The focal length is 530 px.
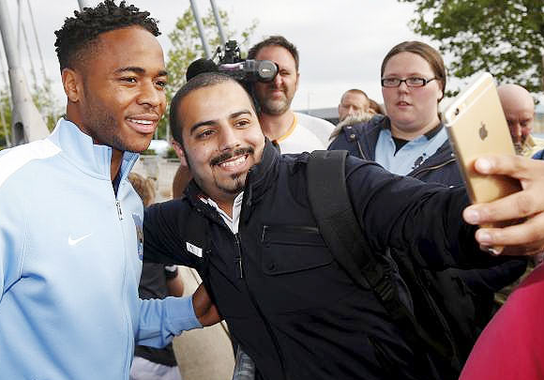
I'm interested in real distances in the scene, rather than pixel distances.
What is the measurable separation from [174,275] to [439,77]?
7.37 ft

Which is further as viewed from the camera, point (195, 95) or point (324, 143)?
point (324, 143)

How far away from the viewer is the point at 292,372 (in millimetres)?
1945

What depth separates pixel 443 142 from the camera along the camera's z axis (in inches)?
124

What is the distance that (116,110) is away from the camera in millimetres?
1955

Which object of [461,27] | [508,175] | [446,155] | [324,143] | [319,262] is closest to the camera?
[508,175]

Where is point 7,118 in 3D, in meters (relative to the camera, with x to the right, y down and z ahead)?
(-30.51, -8.24, 61.37)

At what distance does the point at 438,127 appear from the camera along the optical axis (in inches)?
128

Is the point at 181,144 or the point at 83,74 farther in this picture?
the point at 181,144

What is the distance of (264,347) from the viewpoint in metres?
2.02

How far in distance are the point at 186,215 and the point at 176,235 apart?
0.46ft

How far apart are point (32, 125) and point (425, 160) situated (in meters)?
2.29

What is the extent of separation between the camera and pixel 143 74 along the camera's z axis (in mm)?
1983

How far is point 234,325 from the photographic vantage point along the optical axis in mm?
2112

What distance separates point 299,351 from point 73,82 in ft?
4.28

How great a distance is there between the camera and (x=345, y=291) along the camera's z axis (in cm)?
189

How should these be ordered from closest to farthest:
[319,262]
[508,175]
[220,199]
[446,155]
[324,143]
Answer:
[508,175], [319,262], [220,199], [446,155], [324,143]

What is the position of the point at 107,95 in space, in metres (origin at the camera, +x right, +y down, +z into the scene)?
(-0.60, -0.35, 1.94)

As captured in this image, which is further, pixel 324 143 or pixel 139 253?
pixel 324 143

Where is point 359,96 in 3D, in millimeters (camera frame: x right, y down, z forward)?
(957, -1024, 5831)

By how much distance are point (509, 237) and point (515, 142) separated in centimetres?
378

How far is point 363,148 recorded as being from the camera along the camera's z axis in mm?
3430

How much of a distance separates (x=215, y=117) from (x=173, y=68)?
2354 centimetres
